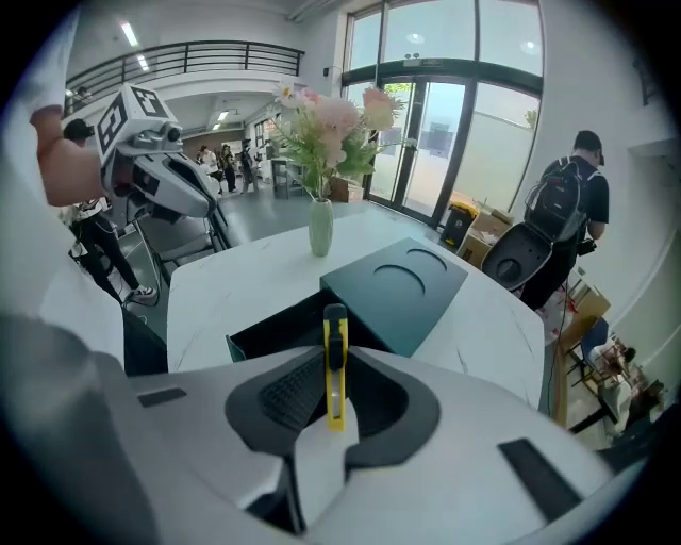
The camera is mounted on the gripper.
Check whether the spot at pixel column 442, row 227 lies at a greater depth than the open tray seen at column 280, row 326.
Yes
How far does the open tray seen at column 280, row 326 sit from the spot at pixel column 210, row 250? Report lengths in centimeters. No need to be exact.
Around 208 centimeters.
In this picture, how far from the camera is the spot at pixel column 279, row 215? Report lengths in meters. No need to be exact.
Roughly 2.47 meters from the viewpoint.
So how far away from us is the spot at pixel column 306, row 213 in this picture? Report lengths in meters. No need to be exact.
Approximately 2.58 meters.
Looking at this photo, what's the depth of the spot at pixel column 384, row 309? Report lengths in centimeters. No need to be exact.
It's roughly 19 centimeters from the lens.
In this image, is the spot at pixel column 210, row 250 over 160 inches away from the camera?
No
